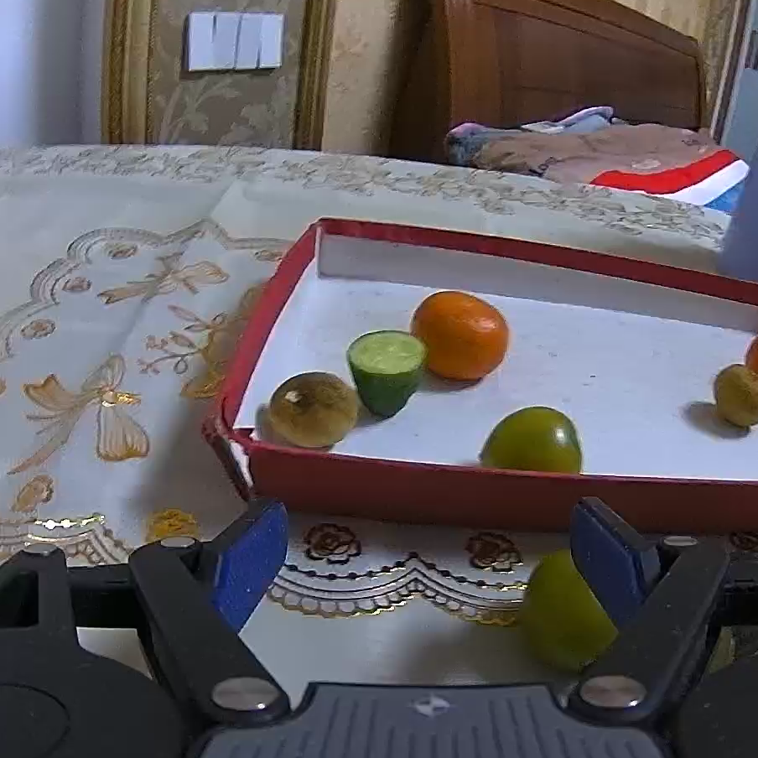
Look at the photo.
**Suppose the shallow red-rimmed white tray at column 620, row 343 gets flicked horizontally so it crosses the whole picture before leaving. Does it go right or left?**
left

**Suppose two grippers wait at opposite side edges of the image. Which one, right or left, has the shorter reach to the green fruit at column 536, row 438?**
right

